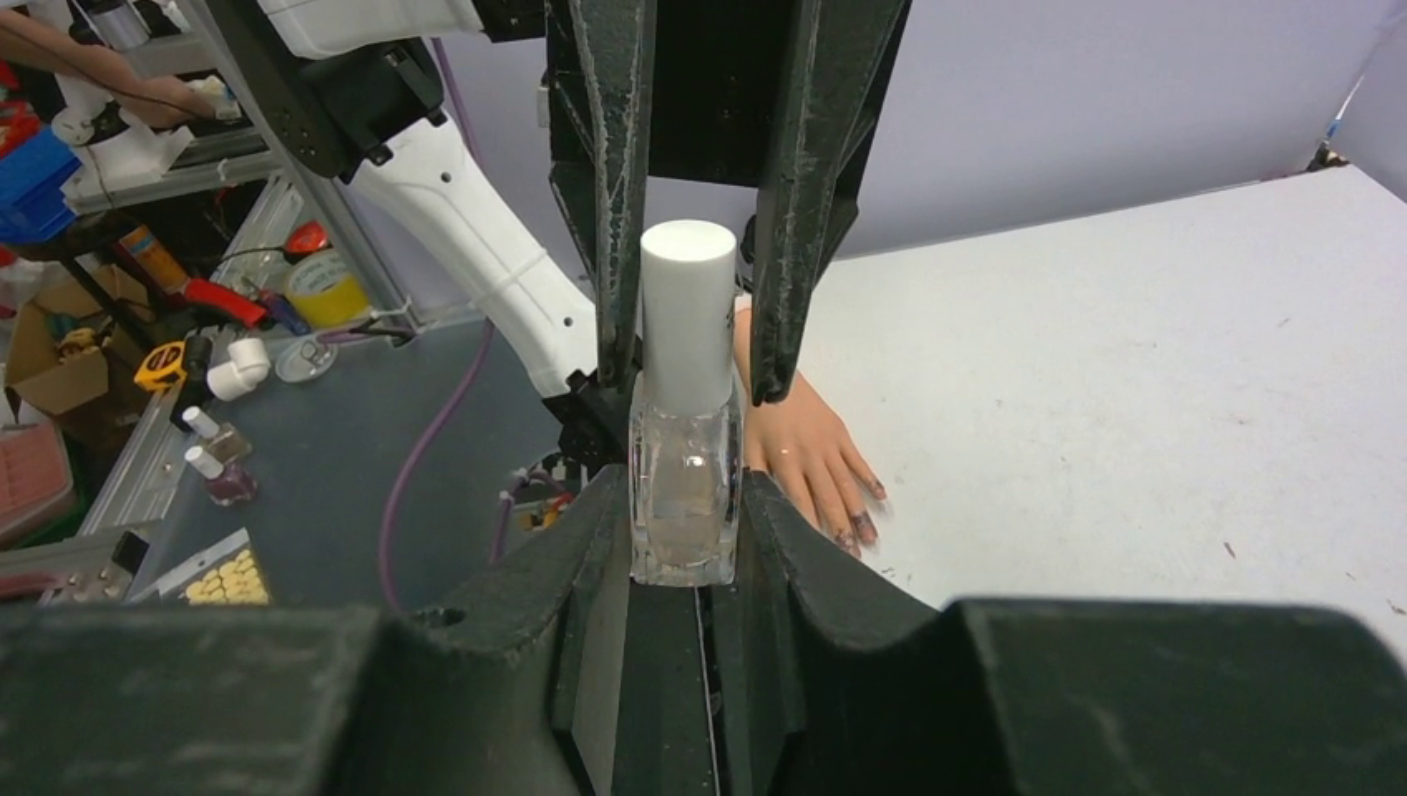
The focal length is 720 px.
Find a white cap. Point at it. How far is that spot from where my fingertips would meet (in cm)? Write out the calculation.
Where the fingertips would meet: at (683, 485), depth ≈ 14.9 cm
White cap: at (687, 309), depth ≈ 11.5 cm
Forward = object depth - fingertip depth = 11.5 - 14.9 = -3.4 cm
Right of the fingertips ≈ 0.1 cm
Down from the fingertips ≈ -3.2 cm
Total distance = √(forward² + right² + down²) = √((-3.4)² + 0.1² + (-3.2)²) = 4.7 cm
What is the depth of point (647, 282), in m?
0.12
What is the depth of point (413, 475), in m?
0.67
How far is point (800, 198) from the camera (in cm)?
12.0
